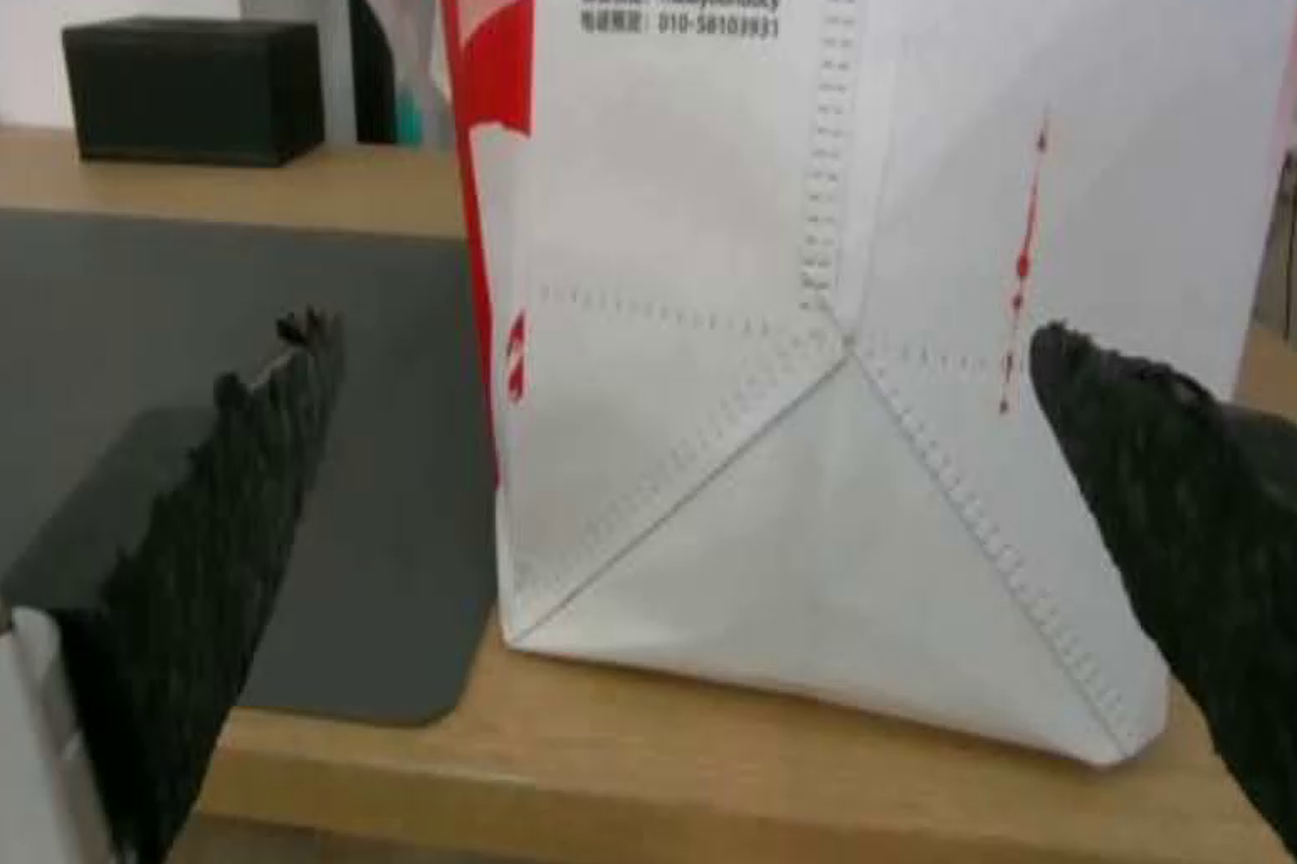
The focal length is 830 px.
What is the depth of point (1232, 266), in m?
0.208
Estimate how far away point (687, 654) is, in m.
0.257
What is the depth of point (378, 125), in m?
1.019
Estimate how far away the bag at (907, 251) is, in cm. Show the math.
True size ~ 21.9 cm
Edge pixels: (472, 251), (1259, 251)
Apparent size = 1259 - 472 = 787 px
Distance from the camera = focal length * true size / apparent size = 830 * 21.9 / 787 = 23.1 cm
